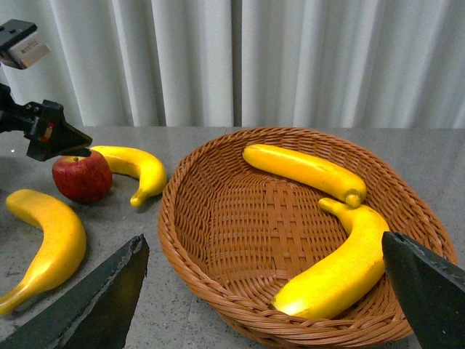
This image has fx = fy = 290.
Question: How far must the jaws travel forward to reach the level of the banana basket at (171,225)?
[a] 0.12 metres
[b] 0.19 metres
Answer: [a]

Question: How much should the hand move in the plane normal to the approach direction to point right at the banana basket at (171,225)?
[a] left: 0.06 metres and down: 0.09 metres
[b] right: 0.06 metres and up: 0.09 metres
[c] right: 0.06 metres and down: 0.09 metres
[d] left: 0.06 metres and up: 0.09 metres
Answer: [a]

